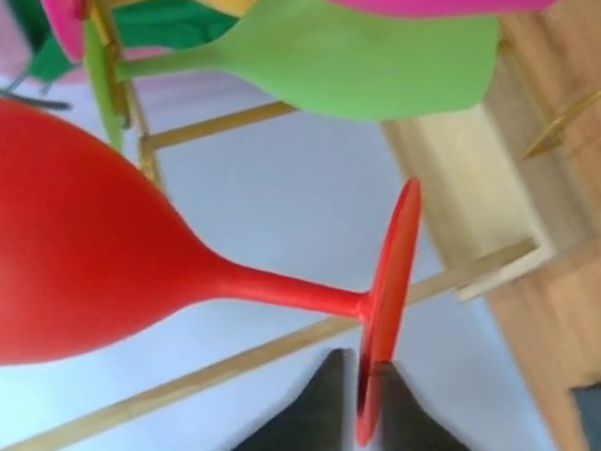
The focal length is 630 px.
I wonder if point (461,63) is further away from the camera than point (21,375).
no
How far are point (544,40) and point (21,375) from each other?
approximately 0.665 m
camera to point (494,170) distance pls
approximately 0.648 m
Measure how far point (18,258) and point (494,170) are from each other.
approximately 0.561 m
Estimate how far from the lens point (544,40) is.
approximately 0.518 m
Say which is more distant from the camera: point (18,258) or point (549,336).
point (549,336)
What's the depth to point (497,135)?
approximately 0.538 m
